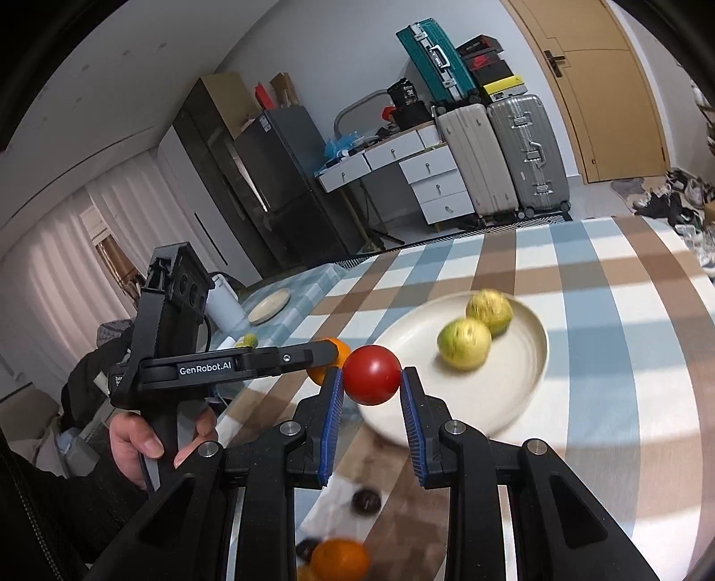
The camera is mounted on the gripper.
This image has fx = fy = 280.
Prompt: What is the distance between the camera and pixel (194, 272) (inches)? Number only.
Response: 7.7

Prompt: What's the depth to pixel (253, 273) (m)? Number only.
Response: 3.059

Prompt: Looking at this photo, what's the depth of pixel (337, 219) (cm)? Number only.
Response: 212.2

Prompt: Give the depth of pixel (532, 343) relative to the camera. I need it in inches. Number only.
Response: 9.2

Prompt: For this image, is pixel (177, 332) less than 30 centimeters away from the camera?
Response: Yes.

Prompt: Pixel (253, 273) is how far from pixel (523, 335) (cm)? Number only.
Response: 324.2

